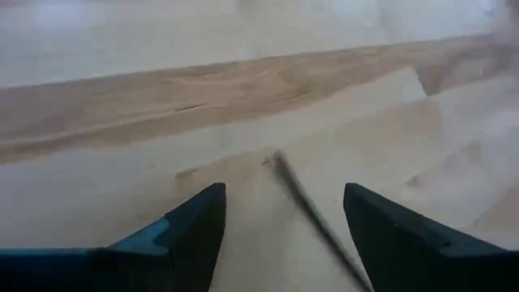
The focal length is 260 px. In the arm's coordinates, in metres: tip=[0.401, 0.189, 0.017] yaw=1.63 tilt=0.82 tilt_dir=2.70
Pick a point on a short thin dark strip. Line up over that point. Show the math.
Short thin dark strip: pixel (281, 167)
Going straight down, the gripper lands at: (275, 197)
Gap right in the picture ≈ 0.003 m
Gap up in the picture ≈ 0.014 m
Picture right, in the arm's axes = (cos(yaw), sin(yaw)) = (cos(1.63), sin(1.63)) = (-0.059, 0.998)
Picture up, in the arm's axes = (-sin(yaw), cos(yaw)) = (-0.998, -0.059)
Move = gap right × picture right + gap up × picture up = 0.003 × (-0.059, 0.998) + 0.014 × (-0.998, -0.059) = (-0.014, 0.002) m
New position = tip + move = (0.401, 0.189) + (-0.014, 0.002) = (0.387, 0.191) m
Length of the move = √((-0.014)² + 0.002²) = 0.014 m
Already lined up (within 0.02 m)? 0.014 < 0.02, so yes
